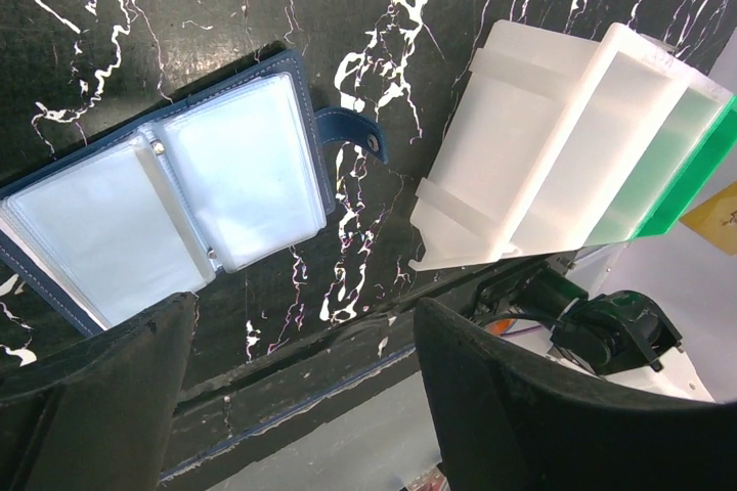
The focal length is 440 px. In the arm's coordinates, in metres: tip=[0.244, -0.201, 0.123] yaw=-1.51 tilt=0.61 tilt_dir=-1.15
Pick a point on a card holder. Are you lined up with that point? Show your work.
Card holder: pixel (193, 193)
Going straight down, the gripper lands at: (192, 181)
Offset right in the picture ~ 0.000 m
Offset up in the picture ~ -0.007 m
Picture right, in the arm's axes = (cos(yaw), sin(yaw)) = (cos(-1.51), sin(-1.51)) = (0.061, -0.998)
Picture up, in the arm's axes = (-sin(yaw), cos(yaw)) = (0.998, 0.061)
Move = offset right * picture right + offset up * picture up = 0.000 * (0.061, -0.998) + (-0.007) * (0.998, 0.061) = (-0.007, 0.000) m
Goal = tip + move = (0.244, -0.201) + (-0.007, 0.000) = (0.237, -0.201) m
Length of the move = sqrt((-0.007)**2 + 0.000**2) = 0.007 m
Lined up (within 0.02 m)? 0.007 < 0.02, so yes
